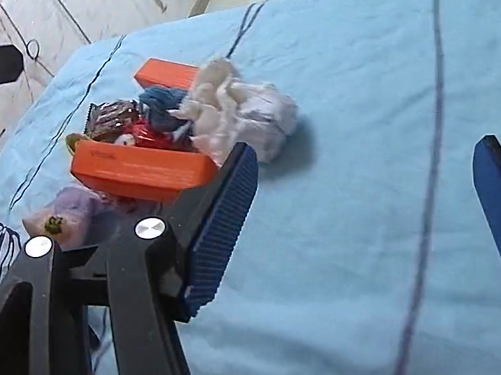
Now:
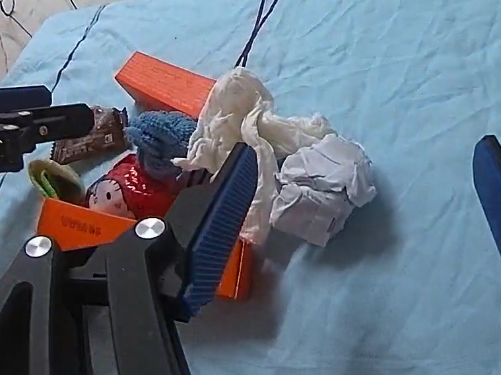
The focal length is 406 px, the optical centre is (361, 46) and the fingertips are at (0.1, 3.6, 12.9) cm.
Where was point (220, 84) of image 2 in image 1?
[203, 67]
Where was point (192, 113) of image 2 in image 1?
[186, 87]
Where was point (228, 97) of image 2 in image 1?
[209, 74]
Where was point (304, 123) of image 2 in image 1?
[258, 87]
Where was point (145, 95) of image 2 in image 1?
[155, 83]
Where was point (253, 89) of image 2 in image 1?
[226, 68]
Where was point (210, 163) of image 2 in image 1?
[194, 116]
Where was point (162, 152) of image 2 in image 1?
[163, 109]
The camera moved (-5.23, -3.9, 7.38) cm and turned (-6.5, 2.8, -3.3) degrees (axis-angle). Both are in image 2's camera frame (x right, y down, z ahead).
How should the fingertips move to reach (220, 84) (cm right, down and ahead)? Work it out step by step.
In image 1: (203, 67)
Lens distortion: small
With the camera's turn undone = (203, 67) rotated by (6.5, -2.8, 3.3) degrees = (180, 11)
Disparity in y = 11 − 84 = -73 px
Pixels from centre = 11 − 46 = -35 px
Depth = (focal length × move down − pixels from centre × move ahead) / disparity = (406 × (-3.9) − (-35) × 7.38) / (-73) = (-1583.4 − (-258.3)) / (-73) = -1325.1 / (-73) = 18.2 cm
Right of the camera ≈ -6.6 cm
Down from the camera ≈ 1.8 cm
Offset = (right, down, depth) − fingertips = (-6.6, 1.8, 18.2) − (0.1, 3.6, 12.9) = (-6.7, -1.8, 5.3) cm
Would the fingertips close on that exact spot? no
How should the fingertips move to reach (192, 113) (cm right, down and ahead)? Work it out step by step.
In image 1: (186, 87)
Lens distortion: large, but it has little effect on this depth
With the camera's turn undone = (186, 87) rotated by (6.5, -2.8, 3.3) degrees = (162, 30)
Disparity in y = 30 − 113 = -83 px
Pixels from centre = 30 − 46 = -16 px
Depth = (focal length × move down − pixels from centre × move ahead) / disparity = (406 × (-3.9) − (-16) × 7.38) / (-83) = (-1583.4 − (-118.08)) / (-83) = -1465.32 / (-83) = 17.7 cm
Right of the camera ≈ -7.9 cm
Down from the camera ≈ 3.1 cm
Offset = (right, down, depth) − fingertips = (-7.9, 3.1, 17.7) − (0.1, 3.6, 12.9) = (-8.0, -0.5, 4.8) cm
Would the fingertips close on that exact spot? no
